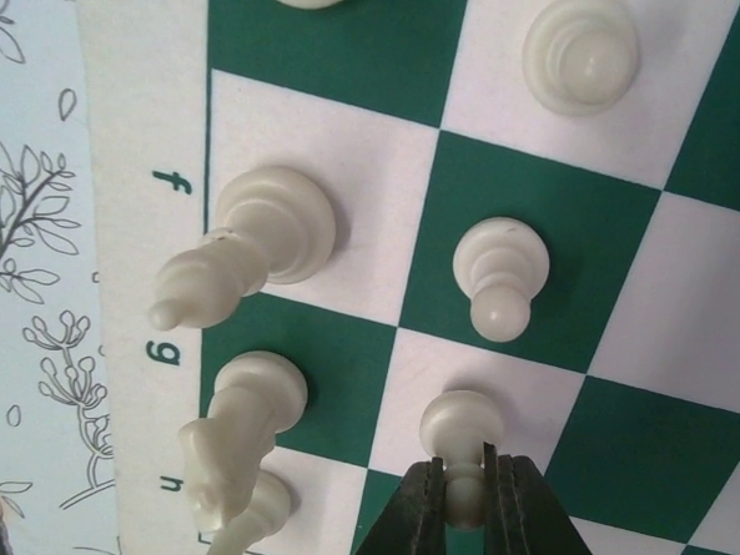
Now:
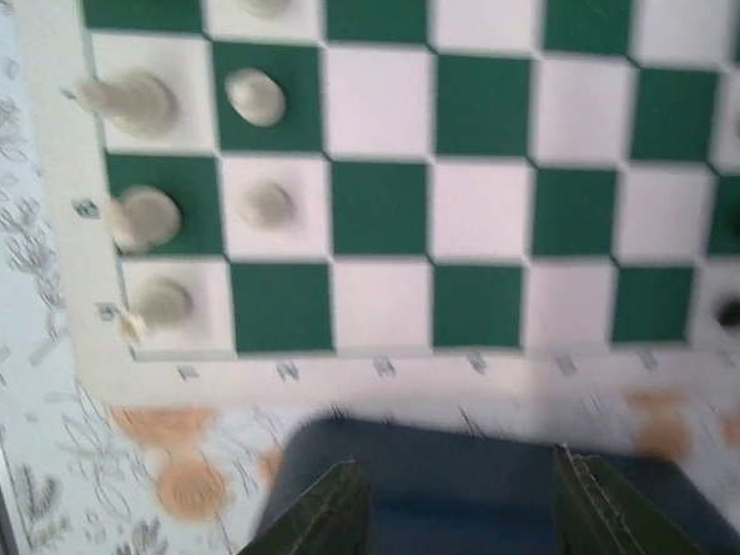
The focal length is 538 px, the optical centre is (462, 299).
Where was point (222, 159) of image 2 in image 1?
[400, 330]
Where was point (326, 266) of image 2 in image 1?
hidden
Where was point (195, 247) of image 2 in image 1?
[325, 443]
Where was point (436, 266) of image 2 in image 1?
[690, 550]
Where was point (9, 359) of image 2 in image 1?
[30, 493]
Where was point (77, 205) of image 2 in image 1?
[148, 342]
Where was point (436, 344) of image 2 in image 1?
out of view
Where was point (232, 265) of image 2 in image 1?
[371, 473]
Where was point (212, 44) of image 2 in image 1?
[444, 138]
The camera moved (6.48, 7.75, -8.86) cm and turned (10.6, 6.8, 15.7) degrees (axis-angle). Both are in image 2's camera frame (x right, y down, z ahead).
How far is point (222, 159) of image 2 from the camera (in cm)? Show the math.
Match in image 1: (400, 330)
Lens distortion: small
With the camera's turn undone = (400, 330) rotated by (-10.6, -6.8, -15.7) degrees = (357, 458)
Shift in y = 458 - 159 = 299 px
Pixels from centre = 458 - 299 = 159 px
Depth = (focal length * move down - pixels from centre * move ahead) / shift = (538 * 7.75 - 159 * (-8.86)) / 299 = (4169.5 - (-1408.74)) / 299 = 5578.24 / 299 = 18.7 cm
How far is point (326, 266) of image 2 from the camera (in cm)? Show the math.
Match in image 1: hidden, so can't triangulate
Depth: about 19.9 cm
